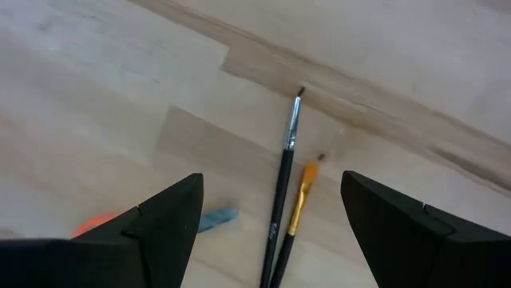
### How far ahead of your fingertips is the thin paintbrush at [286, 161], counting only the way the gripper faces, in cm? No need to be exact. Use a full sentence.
Ignoring sideways offset, the thin paintbrush at [286, 161] is ahead of the fingertips along the gripper's pointing direction by 5 cm.

